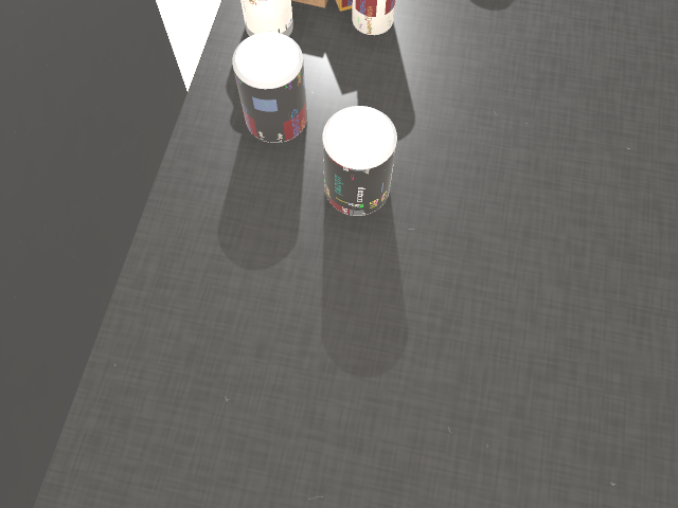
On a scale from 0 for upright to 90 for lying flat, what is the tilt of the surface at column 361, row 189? about 0°
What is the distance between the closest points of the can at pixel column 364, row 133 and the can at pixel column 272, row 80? about 2.4 inches
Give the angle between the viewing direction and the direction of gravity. about 23°
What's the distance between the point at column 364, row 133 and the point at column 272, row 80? about 4.5 inches
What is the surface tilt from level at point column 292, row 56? about 1°
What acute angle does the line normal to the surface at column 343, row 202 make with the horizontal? about 0°
